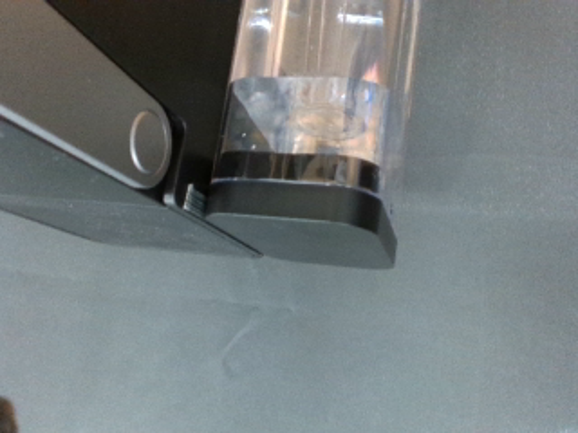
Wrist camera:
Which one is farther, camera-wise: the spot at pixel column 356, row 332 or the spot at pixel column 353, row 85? The spot at pixel column 356, row 332
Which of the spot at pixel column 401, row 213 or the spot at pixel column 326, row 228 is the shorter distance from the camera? The spot at pixel column 326, row 228
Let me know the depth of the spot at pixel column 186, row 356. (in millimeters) 436 mm
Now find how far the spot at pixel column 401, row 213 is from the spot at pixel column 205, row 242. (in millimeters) 182 mm
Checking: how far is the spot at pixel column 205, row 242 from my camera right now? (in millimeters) 304 mm
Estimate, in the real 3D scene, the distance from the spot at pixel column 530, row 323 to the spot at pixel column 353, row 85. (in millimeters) 243 mm
